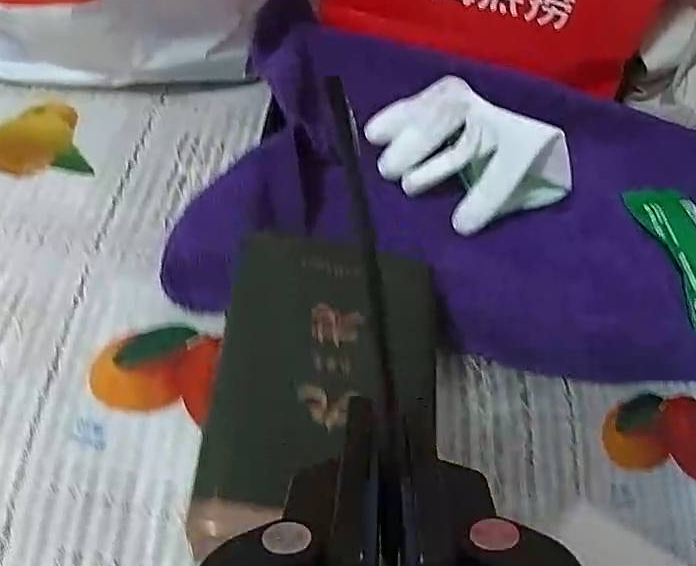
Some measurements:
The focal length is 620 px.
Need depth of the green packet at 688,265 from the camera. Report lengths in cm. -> 35.5 cm.
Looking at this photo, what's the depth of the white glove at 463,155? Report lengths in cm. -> 33.2 cm.
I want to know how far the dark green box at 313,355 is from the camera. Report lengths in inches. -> 8.3 in.
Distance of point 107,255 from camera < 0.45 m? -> Yep.
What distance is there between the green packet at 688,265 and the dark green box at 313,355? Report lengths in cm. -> 27.6 cm.
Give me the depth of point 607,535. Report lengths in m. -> 0.252 m.
